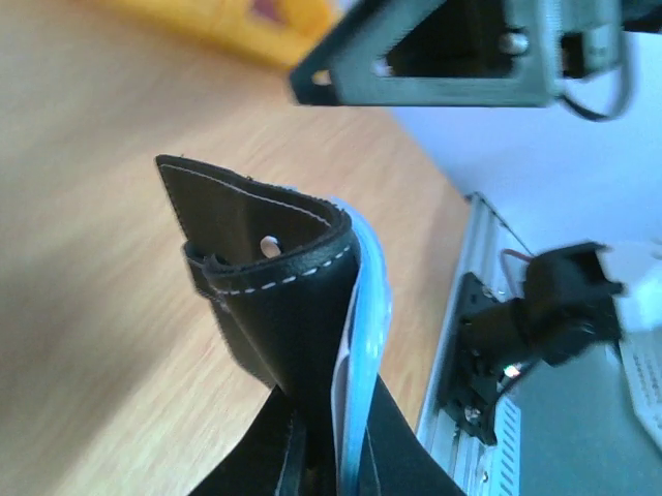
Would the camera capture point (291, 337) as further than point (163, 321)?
No

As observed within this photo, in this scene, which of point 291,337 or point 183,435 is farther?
point 183,435

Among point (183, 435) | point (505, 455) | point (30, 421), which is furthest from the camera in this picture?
point (505, 455)

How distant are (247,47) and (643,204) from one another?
0.591m

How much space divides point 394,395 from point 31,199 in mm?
287

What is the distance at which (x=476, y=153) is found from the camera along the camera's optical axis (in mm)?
631

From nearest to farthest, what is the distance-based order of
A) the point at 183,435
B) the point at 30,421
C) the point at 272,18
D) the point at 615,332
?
the point at 30,421
the point at 183,435
the point at 615,332
the point at 272,18

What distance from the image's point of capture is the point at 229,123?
360mm

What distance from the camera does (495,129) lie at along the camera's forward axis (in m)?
0.600

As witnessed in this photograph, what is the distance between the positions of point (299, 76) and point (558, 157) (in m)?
0.541

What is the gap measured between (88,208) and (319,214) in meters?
0.213

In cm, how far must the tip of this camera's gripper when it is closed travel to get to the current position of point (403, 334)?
29.5

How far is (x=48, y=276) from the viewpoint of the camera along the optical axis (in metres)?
0.212

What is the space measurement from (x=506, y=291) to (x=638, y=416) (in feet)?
1.041

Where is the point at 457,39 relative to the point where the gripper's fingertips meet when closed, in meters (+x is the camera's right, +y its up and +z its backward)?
(0.052, 0.118, -0.069)

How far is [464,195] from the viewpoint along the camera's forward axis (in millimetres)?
677

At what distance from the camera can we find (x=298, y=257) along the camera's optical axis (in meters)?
0.062

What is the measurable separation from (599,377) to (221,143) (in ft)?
2.146

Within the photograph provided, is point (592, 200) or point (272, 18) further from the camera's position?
point (592, 200)

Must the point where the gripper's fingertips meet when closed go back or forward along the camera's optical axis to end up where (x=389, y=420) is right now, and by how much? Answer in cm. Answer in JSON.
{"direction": "back", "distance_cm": 2.8}

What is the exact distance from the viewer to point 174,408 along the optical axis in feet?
0.724

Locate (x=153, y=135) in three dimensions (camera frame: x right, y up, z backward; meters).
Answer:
(-0.130, 0.081, -0.300)

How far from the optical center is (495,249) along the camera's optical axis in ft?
1.993

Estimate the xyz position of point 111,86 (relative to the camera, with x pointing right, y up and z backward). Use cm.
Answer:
(-16.0, 11.7, -29.6)

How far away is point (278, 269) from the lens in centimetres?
6.2

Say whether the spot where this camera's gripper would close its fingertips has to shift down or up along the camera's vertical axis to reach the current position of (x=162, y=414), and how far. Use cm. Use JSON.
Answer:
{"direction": "down", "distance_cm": 5.7}

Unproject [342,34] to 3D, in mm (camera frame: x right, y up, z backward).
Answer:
(7, 95, -181)
